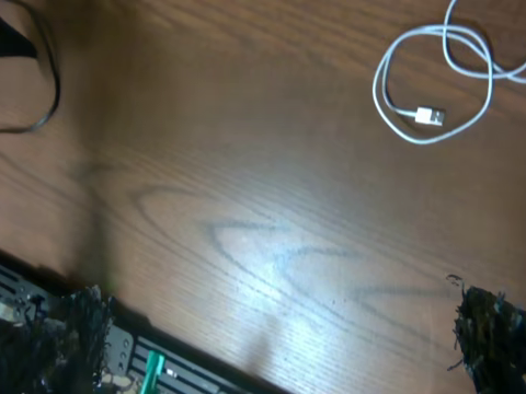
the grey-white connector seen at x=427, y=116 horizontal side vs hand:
Right
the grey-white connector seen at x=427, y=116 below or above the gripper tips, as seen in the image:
Above
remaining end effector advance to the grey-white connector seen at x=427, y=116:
28 cm
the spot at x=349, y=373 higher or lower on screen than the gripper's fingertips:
Lower
